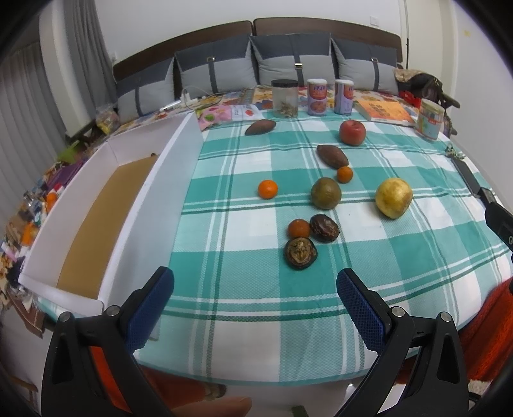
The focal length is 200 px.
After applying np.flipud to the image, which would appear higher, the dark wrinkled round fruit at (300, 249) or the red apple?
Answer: the dark wrinkled round fruit
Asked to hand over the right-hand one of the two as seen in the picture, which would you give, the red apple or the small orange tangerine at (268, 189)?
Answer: the red apple
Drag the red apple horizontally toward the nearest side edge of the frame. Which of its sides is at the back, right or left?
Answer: left
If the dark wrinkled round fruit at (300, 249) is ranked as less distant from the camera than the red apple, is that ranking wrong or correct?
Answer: correct
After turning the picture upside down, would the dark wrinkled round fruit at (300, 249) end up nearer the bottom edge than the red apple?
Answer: no
